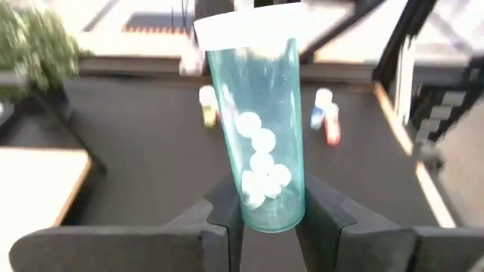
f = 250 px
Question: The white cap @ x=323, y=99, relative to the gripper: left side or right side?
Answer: right

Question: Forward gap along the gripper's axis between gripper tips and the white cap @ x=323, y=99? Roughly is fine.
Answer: roughly 33 centimetres

